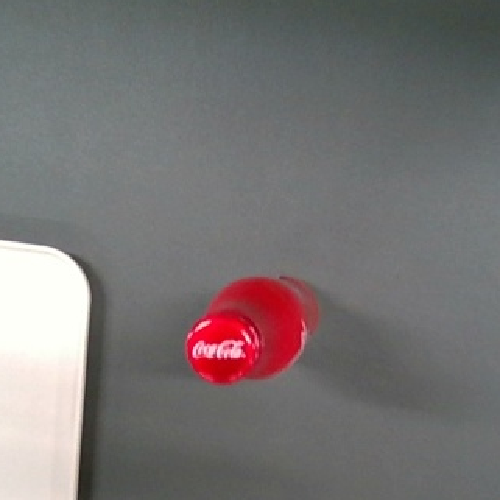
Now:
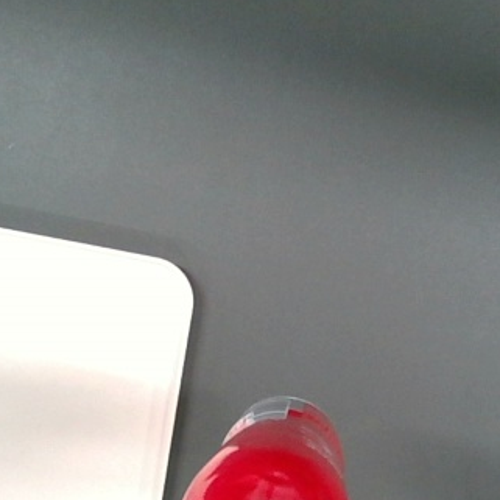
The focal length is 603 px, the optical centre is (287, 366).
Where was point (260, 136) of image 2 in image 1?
[156, 93]
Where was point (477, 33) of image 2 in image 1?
out of view
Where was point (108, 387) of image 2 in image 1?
[4, 401]
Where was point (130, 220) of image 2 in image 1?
[15, 204]
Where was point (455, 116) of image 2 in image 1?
[387, 48]
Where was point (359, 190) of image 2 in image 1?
[277, 149]
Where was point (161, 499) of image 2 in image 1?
out of view
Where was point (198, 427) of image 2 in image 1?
[110, 444]
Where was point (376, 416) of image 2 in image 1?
[319, 423]
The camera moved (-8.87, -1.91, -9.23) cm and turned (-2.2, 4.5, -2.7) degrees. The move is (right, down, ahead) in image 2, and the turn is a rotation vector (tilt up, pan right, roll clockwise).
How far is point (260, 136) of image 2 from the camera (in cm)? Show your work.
Same point in image 1: (156, 93)
Lens distortion: small
Corrected for the turn = (156, 93) rotated by (2.2, -4.5, 2.7) degrees = (117, 51)
Parallax in x = 117 − 260 = -143 px
Pixels from centre = 117 − 287 = -170 px
Depth = (focal length × move right − pixels from centre × move ahead) / parallax = (603 × (-8.87) − (-170) × (-9.23)) / (-143) = (-5348.61 − 1569.1) / (-143) = -6917.71 / (-143) = 48.4 cm
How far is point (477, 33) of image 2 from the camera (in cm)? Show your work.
Same point in image 1: out of view, so can't triangulate
Depth ≈ 46.4 cm
